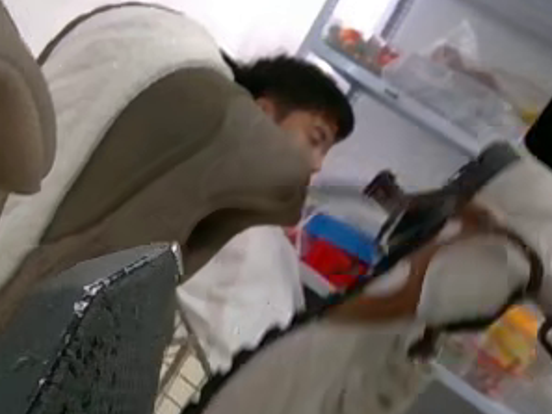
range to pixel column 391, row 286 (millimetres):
220
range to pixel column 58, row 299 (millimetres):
77
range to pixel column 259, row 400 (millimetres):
240
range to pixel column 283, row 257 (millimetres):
1281
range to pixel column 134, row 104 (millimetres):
284
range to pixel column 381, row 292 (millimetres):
223
